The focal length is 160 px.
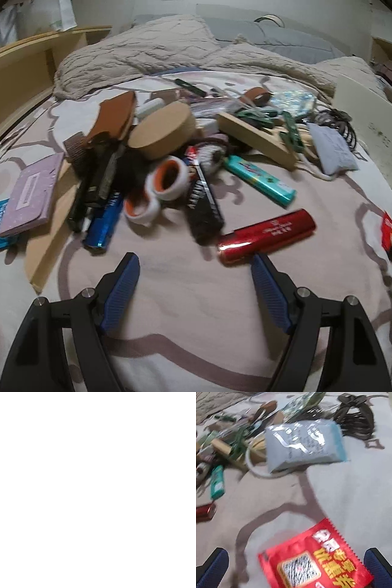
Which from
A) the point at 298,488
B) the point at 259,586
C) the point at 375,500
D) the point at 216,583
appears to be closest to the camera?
the point at 216,583

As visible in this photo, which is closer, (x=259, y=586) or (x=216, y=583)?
(x=216, y=583)

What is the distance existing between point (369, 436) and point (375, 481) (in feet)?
0.276

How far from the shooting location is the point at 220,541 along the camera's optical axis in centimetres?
14.2

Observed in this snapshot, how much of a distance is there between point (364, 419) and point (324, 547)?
0.175 meters

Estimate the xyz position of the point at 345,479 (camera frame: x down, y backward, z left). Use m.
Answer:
(-0.011, -0.156, -0.051)

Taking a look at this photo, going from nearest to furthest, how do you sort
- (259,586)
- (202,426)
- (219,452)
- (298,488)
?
(259,586) < (298,488) < (219,452) < (202,426)

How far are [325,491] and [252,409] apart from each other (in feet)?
1.350

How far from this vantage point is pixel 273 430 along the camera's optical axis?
19.9 cm

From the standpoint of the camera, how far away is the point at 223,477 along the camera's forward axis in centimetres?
22.3

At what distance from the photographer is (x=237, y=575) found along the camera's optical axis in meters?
0.114

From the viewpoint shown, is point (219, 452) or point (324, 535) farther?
point (219, 452)

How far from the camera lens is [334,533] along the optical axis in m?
0.120

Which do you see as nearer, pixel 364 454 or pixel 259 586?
pixel 259 586

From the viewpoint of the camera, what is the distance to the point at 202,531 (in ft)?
0.521

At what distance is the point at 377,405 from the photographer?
10.33 inches

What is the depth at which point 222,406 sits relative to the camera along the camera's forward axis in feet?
1.779

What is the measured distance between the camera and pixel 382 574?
7.4 centimetres

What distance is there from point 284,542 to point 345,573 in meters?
0.055

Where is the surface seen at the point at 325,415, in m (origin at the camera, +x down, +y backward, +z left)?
(-0.117, -0.228, -0.048)

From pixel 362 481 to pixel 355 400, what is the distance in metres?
0.130

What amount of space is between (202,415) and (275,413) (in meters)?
0.454

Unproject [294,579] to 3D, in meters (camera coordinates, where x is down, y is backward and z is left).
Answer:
(0.063, -0.101, 0.000)
